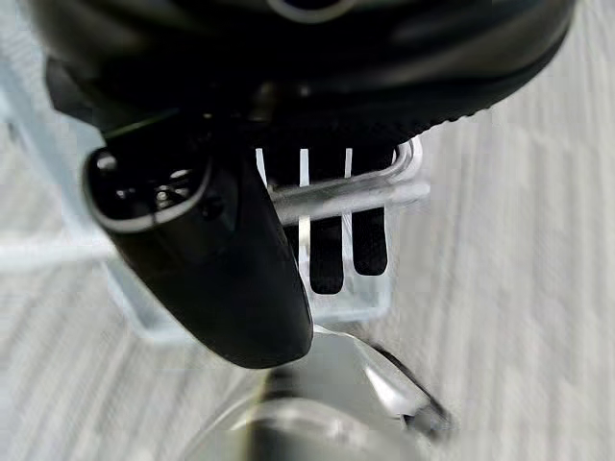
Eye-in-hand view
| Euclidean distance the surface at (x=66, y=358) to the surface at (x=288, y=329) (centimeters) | 77.7 |
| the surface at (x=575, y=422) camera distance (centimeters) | 56.2 |
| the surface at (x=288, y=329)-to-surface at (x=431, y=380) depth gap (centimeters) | 50.2 |
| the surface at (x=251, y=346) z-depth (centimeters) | 8.1 |
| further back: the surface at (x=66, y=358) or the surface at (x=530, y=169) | surface at (x=530, y=169) |
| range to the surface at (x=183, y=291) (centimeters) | 6.4 |
